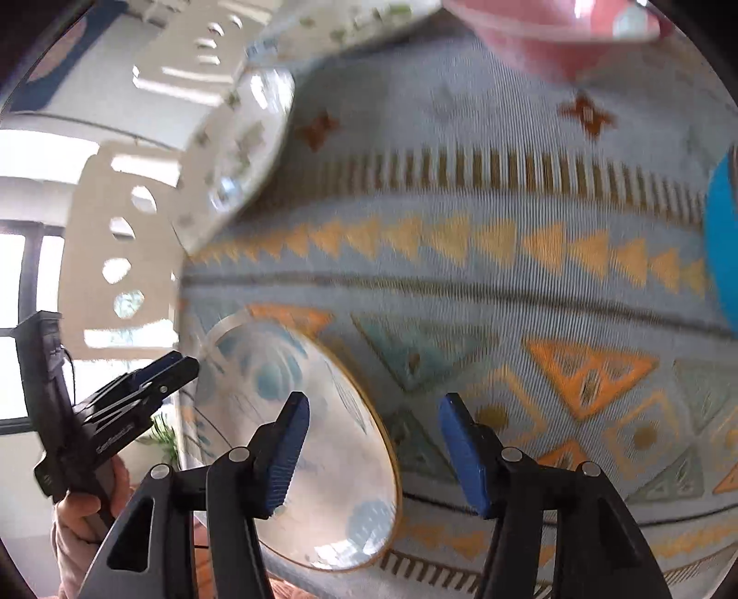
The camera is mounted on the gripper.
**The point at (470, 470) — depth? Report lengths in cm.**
8.0 cm

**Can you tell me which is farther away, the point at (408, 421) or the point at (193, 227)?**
the point at (193, 227)

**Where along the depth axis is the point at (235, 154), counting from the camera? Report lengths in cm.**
18.8 cm

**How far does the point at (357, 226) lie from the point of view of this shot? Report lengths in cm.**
16.7 cm

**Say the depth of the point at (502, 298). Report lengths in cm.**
12.8 cm

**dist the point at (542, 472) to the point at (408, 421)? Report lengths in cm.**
9.4 cm

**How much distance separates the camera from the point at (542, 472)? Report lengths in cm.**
6.7 cm

